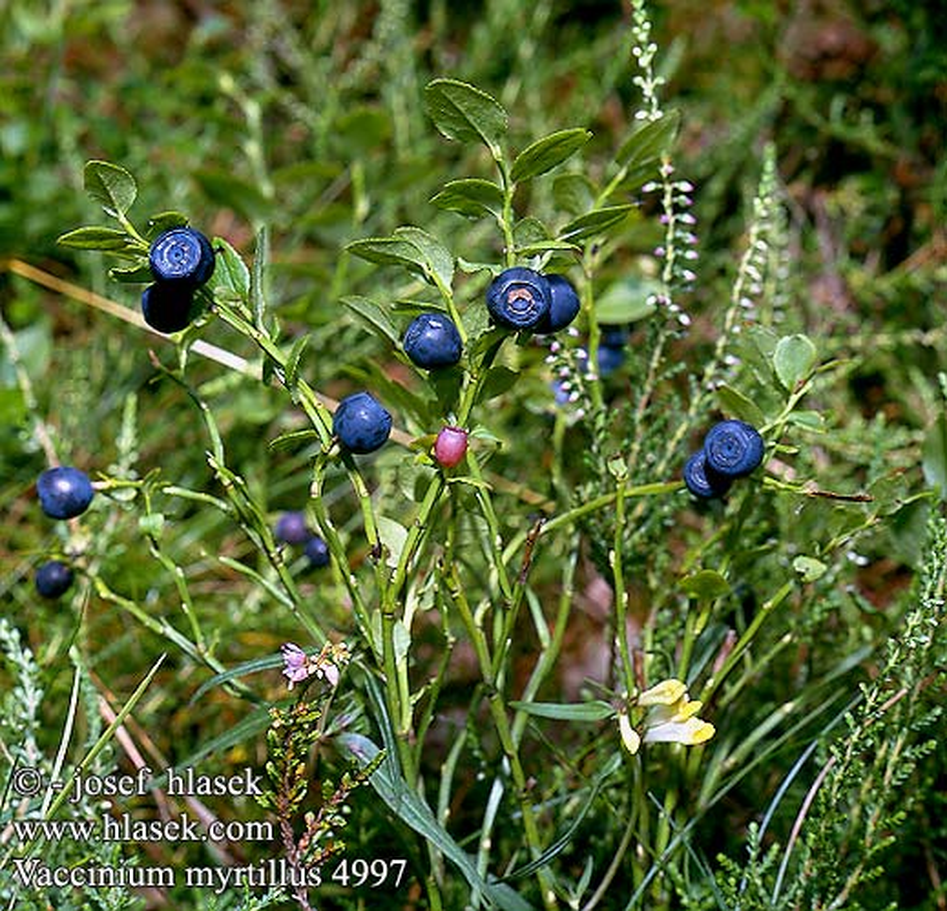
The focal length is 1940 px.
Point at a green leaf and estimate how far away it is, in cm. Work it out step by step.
Position in the image: (409, 254)
Edges: (349, 243), (453, 263)
Size in pixels = √((453 − 349)² + (263 − 243)²) = 106 px
Real size ≈ 1.4 cm
Distance = focal length × real size / size in pixels = 1940 × 1.4 / 106 = 25.6 cm
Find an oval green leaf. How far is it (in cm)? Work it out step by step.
Position in the image: (466, 112)
Edges: (426, 88), (502, 134)
Size in pixels = √((502 − 426)² + (134 − 88)²) = 89 px
Real size ≈ 1.2 cm
Distance = focal length × real size / size in pixels = 1940 × 1.2 / 89 = 26.2 cm
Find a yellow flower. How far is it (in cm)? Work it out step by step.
Position in the image: (666, 718)
Edges: (619, 725), (699, 711)
Size in pixels = √((699 − 619)² + (725 − 711)²) = 81 px
Real size ≈ 1.1 cm
Distance = focal length × real size / size in pixels = 1940 × 1.1 / 81 = 26.3 cm
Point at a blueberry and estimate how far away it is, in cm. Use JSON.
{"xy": [519, 298], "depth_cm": 24.7}
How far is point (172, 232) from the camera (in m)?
0.253
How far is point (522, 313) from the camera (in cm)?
24.7
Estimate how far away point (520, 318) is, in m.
0.247
